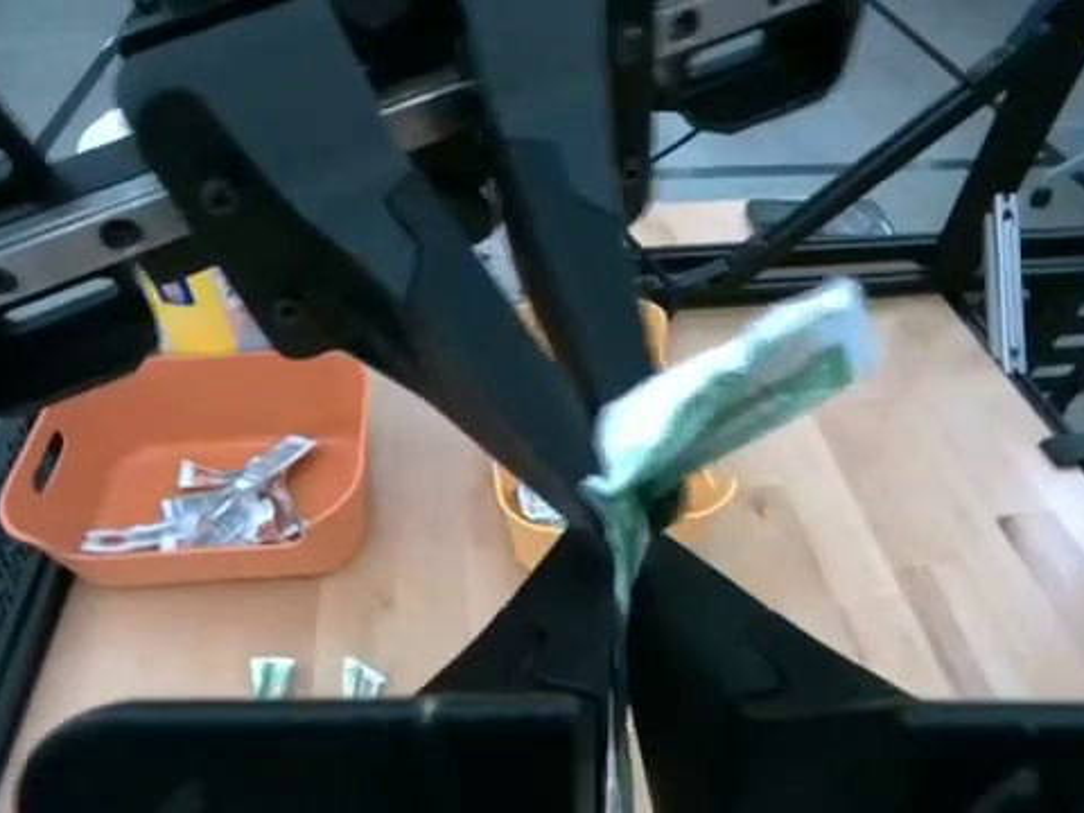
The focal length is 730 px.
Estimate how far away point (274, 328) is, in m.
0.129
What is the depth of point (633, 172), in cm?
13.3
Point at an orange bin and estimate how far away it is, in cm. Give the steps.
Location: (204, 407)
Endpoints: (180, 358), (190, 582)
Size in pixels = sqrt((190 - 180)^2 + (582 - 358)^2) = 224 px
Physical size ≈ 15.1 cm
Distance = focal length * physical size / size in pixels = 730 * 15.1 / 224 = 49.2 cm
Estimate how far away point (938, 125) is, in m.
0.566
